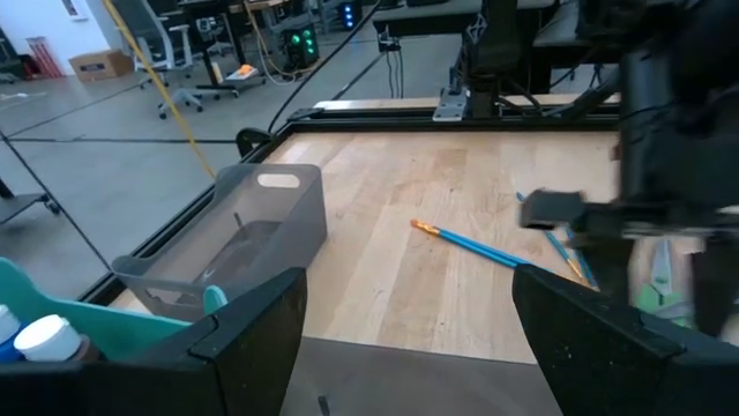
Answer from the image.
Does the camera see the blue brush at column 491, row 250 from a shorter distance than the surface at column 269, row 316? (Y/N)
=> N
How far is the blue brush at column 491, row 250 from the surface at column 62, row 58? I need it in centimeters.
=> roughly 706.5 cm
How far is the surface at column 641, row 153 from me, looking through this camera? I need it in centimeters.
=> The depth is 23.5 cm.
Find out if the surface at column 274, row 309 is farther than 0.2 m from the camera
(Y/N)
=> N
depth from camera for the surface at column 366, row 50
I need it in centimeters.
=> Around 479.4 cm.
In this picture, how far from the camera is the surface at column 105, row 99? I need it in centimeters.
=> Approximately 477.7 cm.
